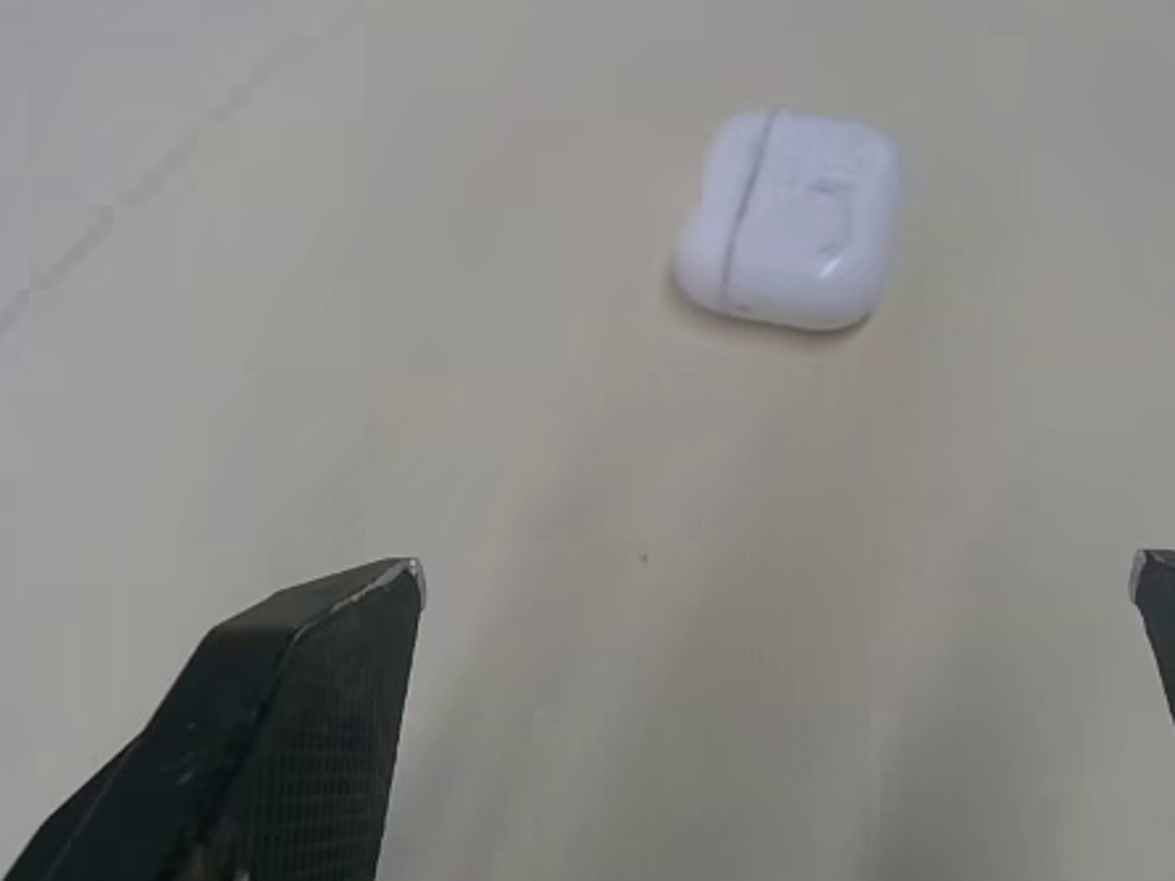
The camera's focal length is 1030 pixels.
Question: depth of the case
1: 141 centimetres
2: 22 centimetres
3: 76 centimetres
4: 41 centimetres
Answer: 2

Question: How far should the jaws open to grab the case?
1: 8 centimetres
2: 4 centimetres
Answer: 2

